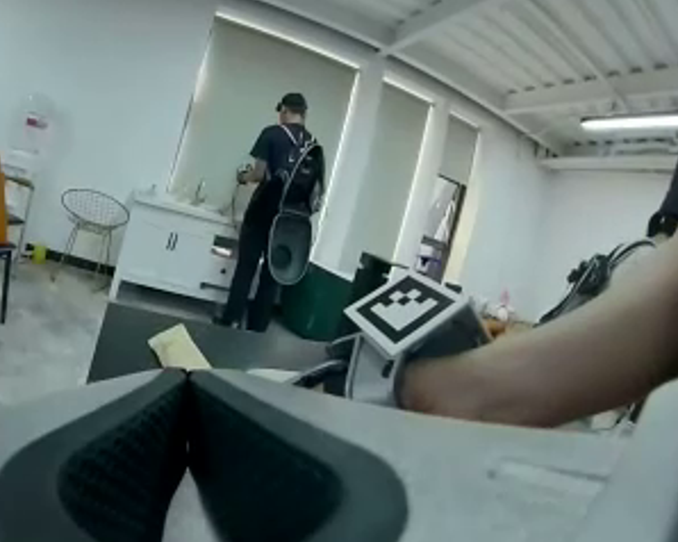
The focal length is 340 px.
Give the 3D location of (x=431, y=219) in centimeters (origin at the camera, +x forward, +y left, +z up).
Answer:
(431.7, -110.2, 57.8)

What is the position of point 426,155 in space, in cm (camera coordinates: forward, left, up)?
(394.8, -102.9, 123.7)

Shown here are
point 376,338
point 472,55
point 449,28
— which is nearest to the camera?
point 376,338

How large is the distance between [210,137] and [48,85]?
1.49m

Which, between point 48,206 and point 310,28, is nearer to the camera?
point 48,206

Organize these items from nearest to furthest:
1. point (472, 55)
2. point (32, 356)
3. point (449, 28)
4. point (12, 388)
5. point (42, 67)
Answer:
point (12, 388) → point (32, 356) → point (42, 67) → point (449, 28) → point (472, 55)

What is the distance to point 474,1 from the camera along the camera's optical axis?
7.252 feet

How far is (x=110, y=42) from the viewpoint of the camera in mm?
1971

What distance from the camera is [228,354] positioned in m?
0.49

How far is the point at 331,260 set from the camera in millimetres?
3594

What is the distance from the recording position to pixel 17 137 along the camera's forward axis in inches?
63.84

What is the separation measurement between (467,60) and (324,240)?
240.5 cm

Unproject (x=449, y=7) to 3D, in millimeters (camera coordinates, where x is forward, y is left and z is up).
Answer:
(2415, -1051, 1969)

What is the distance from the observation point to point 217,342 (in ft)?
1.67

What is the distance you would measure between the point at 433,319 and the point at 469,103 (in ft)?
15.07

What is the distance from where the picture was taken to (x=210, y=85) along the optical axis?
2552 millimetres

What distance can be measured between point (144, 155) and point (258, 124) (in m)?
1.07

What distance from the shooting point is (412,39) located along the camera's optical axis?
2.86 m

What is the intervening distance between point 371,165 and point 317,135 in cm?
71.7

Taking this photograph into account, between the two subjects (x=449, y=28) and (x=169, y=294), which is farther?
(x=449, y=28)

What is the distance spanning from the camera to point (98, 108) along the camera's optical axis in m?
2.06

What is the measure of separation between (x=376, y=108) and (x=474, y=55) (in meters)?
1.14

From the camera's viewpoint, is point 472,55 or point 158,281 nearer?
point 158,281
